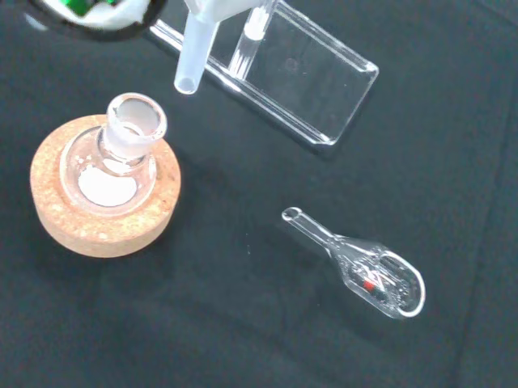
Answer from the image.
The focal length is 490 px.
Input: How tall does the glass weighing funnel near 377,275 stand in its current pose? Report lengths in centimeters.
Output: Approx. 2.6 cm.
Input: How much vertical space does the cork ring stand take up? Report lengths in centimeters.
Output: Approx. 3.2 cm.
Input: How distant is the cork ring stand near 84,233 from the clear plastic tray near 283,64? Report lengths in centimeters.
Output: Approx. 21.0 cm.
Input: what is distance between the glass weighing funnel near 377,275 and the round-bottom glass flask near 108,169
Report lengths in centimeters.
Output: Approx. 18.0 cm.
